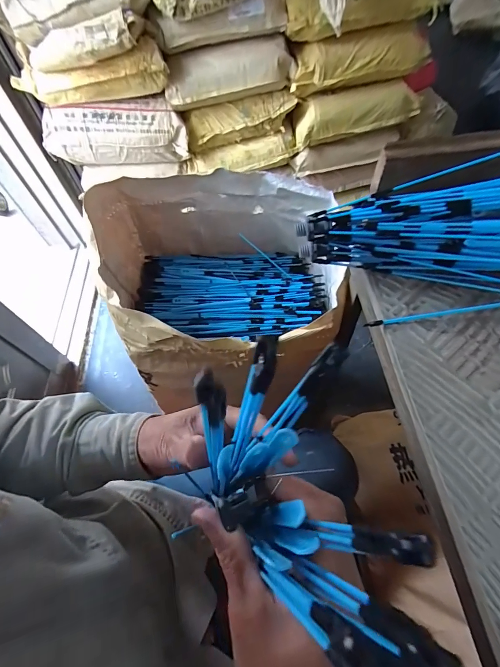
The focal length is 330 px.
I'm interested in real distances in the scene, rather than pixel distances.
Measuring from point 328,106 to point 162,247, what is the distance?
32.79 inches

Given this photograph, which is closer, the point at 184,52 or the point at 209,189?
the point at 209,189

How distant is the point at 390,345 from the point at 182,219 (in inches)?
19.16

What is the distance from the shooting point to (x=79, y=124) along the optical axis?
104.5 centimetres

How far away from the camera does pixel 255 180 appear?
1.884ft

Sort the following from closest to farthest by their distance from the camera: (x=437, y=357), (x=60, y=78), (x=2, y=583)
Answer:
(x=2, y=583)
(x=437, y=357)
(x=60, y=78)

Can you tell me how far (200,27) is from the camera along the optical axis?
0.933 meters

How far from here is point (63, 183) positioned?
4.035 ft

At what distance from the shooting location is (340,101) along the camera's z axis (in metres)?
1.092

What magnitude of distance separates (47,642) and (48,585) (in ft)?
0.084

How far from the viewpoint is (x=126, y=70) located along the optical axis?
3.068 feet

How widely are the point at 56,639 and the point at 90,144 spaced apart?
1291 mm

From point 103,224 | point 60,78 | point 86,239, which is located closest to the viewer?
point 103,224

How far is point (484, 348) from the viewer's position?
1.013 feet

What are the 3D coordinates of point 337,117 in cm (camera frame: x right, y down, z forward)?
(29.7, -73.4, 111.1)

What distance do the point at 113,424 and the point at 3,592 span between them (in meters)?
0.138

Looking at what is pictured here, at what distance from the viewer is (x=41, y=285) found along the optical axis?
6.872 feet

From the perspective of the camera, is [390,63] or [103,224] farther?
[390,63]

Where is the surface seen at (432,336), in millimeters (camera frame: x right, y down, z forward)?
(178, 3, 318)

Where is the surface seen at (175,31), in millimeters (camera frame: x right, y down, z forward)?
(-211, -860, 931)

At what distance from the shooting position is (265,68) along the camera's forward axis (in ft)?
3.287

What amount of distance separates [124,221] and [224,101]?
2.449 ft

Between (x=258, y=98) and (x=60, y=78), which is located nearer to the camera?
(x=60, y=78)
